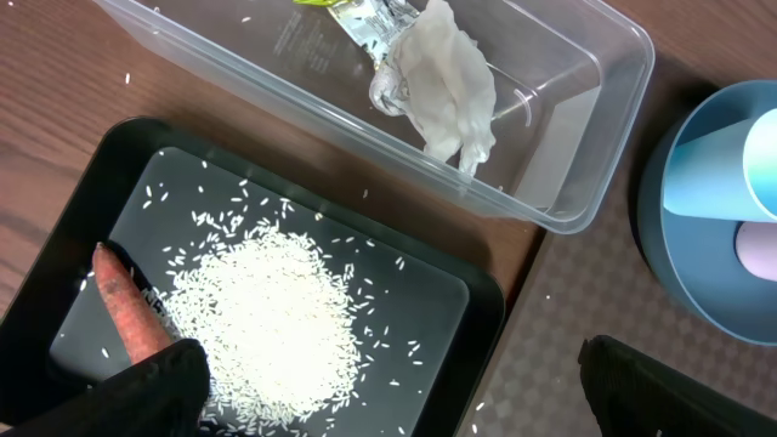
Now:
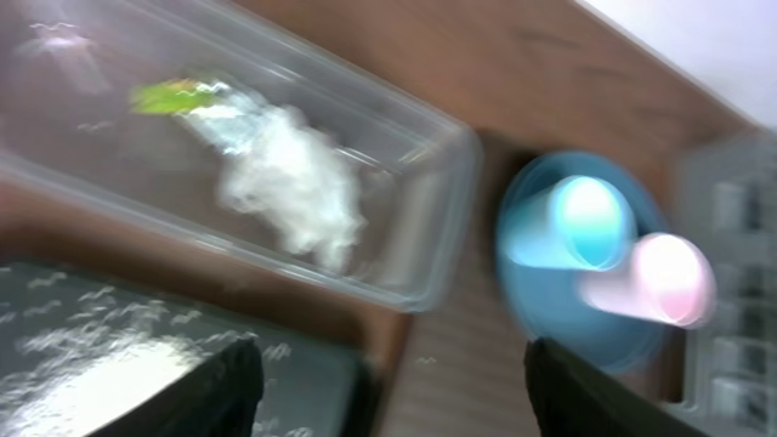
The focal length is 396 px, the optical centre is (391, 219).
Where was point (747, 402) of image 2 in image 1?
out of view
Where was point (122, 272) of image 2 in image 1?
[262, 163]
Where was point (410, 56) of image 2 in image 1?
out of view
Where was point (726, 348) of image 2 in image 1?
out of view
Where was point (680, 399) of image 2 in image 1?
out of view
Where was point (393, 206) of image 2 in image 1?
[532, 129]
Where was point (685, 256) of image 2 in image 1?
out of view
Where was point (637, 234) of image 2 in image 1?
out of view
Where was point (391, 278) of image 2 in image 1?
[529, 200]
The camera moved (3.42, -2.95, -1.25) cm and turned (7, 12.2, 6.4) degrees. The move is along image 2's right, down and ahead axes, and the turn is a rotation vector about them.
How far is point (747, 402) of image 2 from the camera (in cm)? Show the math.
Match in image 1: out of view, so can't triangulate
Estimated depth ~ 35.9 cm
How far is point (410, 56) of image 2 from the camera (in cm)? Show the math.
Match in image 1: out of view, so can't triangulate
Estimated depth ~ 39.0 cm
